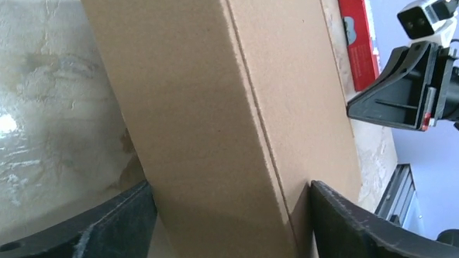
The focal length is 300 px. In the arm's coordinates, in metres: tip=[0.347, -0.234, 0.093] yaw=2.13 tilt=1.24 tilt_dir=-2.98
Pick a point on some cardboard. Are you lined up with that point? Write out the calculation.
Cardboard: pixel (212, 39)
Where the gripper would land, going straight down: (233, 186)
Error right in the picture ~ -0.047 m
Error up in the picture ~ 0.046 m
Picture right, in the arm's axes = (cos(yaw), sin(yaw)) = (cos(2.13), sin(2.13)) = (-0.531, 0.848)
Picture up, in the arm's axes = (-sin(yaw), cos(yaw)) = (-0.848, -0.531)
Move = error right * picture right + error up * picture up = -0.047 * (-0.531, 0.848) + 0.046 * (-0.848, -0.531) = (-0.014, -0.064) m
New position = tip + move = (0.347, -0.234) + (-0.014, -0.064) = (0.333, -0.298) m
Distance to move = sqrt((-0.014)**2 + (-0.064)**2) = 0.066 m
Lined up (within 0.02 m)? 0.066 >= 0.02, so no
